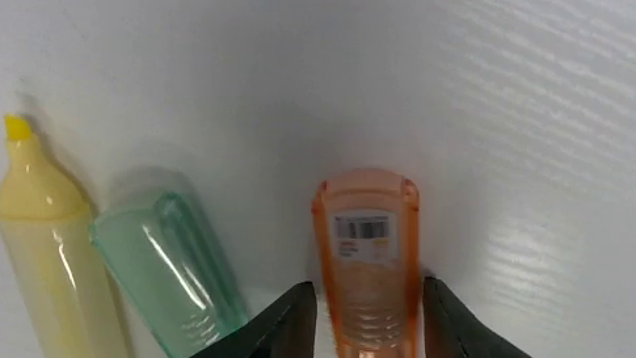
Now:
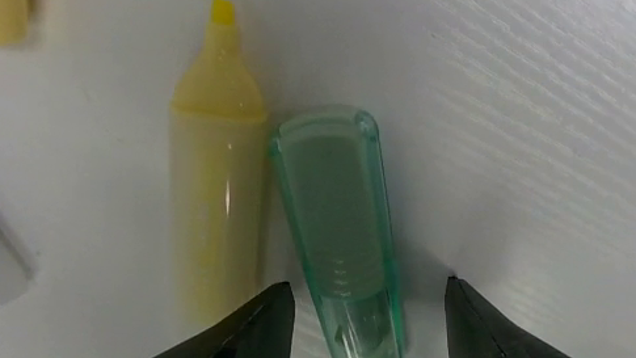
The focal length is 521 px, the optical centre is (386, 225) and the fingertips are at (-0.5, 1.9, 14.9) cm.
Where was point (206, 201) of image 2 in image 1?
[55, 293]
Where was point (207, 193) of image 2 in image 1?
[54, 286]
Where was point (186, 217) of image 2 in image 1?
[43, 306]
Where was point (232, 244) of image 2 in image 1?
[90, 324]
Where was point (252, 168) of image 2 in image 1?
[90, 258]
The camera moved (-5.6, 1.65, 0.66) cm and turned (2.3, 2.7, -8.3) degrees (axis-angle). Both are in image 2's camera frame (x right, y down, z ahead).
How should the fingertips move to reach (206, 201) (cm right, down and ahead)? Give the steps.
Same point in image 1: (55, 293)
Lens distortion: small
With the camera's turn undone = (55, 293) rotated by (-2.3, -2.7, 8.3) degrees = (10, 265)
Parallax in x = 10 - 206 = -196 px
Pixels from centre = 10 - 386 = -376 px
Depth = (focal length · move right - pixels from centre · move ahead) / parallax = (521 · (-5.6) - (-376) · 0.66) / (-196) = (-2917.6 - (-248.16)) / (-196) = -2669.44 / (-196) = 13.6 cm
Right of the camera = (x - centre x) · depth / focal length = (206 - 386) · 13.6 / 521 = -4.7 cm
Down from the camera = (y - centre y) · depth / focal length = (201 - 225) · 13.6 / 521 = -0.6 cm
Offset = (right, down, depth) - fingertips = (-4.7, -0.6, 13.6) - (-0.5, 1.9, 14.9) = (-4.2, -2.5, -1.3) cm
If I closed now, would that point be between the fingertips? no
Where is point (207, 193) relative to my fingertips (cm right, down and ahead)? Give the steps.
Same point in image 1: (54, 286)
Lens distortion: small
With the camera's turn undone = (54, 286) rotated by (-2.3, -2.7, 8.3) degrees = (10, 257)
Parallax in x = 10 - 207 = -197 px
Pixels from centre = 10 - 386 = -376 px
Depth = (focal length · move right - pixels from centre · move ahead) / parallax = (521 · (-5.6) - (-376) · 0.66) / (-197) = (-2917.6 - (-248.16)) / (-197) = -2669.44 / (-197) = 13.6 cm
Right of the camera = (x - centre x) · depth / focal length = (207 - 386) · 13.6 / 521 = -4.7 cm
Down from the camera = (y - centre y) · depth / focal length = (193 - 225) · 13.6 / 521 = -0.8 cm
Offset = (right, down, depth) - fingertips = (-4.7, -0.8, 13.6) - (-0.5, 1.9, 14.9) = (-4.2, -2.7, -1.3) cm
If I closed now, would that point be between the fingertips? no
